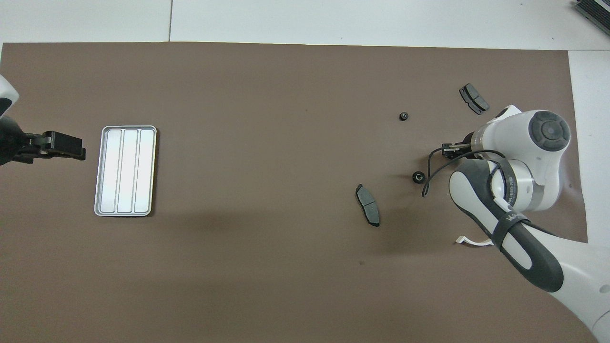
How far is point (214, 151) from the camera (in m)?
0.89
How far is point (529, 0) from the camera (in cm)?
96.9
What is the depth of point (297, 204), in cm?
86.6
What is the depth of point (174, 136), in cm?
88.7
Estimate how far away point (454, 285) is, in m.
0.85
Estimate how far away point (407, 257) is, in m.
0.85
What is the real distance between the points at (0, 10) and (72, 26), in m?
0.22
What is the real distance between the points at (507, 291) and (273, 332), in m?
0.61
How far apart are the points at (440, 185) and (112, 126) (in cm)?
90.4
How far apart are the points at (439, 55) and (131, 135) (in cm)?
88.7
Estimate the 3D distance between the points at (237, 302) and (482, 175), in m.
0.64
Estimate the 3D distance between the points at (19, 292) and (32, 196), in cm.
24.1
